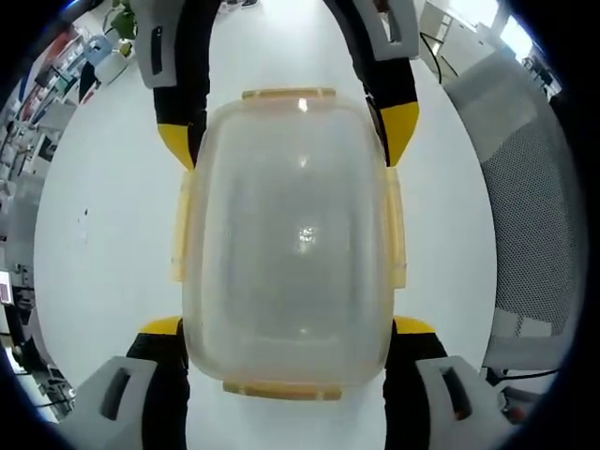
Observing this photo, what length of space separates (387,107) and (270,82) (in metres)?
0.198

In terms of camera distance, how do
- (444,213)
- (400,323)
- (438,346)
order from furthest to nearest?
(444,213) > (400,323) > (438,346)

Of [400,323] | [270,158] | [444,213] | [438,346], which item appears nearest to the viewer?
[438,346]

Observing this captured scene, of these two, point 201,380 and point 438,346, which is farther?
point 201,380

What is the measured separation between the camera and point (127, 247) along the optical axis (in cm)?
17.5

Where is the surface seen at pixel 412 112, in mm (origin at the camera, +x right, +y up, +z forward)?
(55, 54, 70)

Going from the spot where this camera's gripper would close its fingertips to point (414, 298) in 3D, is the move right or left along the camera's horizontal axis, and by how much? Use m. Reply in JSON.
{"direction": "right", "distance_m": 0.108}

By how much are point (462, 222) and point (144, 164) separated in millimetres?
385

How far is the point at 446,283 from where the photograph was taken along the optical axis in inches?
5.71

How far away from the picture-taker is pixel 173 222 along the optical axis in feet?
0.575

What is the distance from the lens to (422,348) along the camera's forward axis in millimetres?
62

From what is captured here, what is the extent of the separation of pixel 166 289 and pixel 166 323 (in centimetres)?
11.0

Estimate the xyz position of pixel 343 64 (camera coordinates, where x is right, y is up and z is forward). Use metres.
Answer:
(0.068, 0.233, 0.207)

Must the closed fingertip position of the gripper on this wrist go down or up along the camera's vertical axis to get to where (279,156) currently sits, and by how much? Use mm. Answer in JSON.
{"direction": "up", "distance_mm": 99}

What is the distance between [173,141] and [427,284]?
0.218 metres

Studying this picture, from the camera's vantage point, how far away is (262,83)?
20.4 centimetres

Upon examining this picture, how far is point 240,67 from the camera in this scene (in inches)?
8.58

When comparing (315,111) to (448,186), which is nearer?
(315,111)

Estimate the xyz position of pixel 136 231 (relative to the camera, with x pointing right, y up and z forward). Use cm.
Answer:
(-18.8, -0.5, 17.8)

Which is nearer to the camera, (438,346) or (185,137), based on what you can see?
(438,346)

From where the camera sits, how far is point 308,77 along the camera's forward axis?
0.661 ft

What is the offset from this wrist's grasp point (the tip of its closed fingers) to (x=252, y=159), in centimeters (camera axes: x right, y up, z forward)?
(-2.7, 9.6, 0.4)

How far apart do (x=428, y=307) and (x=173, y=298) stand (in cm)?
24.4

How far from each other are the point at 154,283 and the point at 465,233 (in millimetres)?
333

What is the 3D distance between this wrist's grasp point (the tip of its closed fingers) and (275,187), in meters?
0.077

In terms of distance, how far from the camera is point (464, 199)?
0.160 m

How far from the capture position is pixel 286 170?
0.418ft
